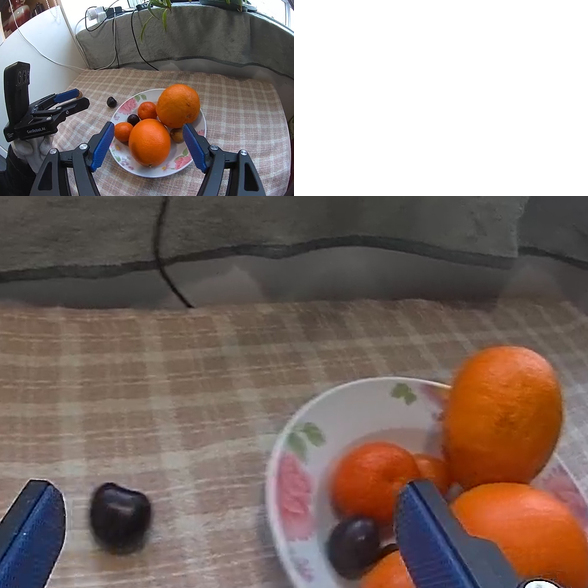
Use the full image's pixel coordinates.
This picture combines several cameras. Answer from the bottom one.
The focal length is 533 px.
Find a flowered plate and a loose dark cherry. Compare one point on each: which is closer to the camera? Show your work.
Flowered plate: pixel (297, 455), depth ≈ 23.5 cm
Loose dark cherry: pixel (120, 517), depth ≈ 20.3 cm
Depths: 20.3 < 23.5
Answer: loose dark cherry
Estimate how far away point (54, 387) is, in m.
0.275
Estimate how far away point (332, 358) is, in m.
0.342
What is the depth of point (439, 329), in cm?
40.0
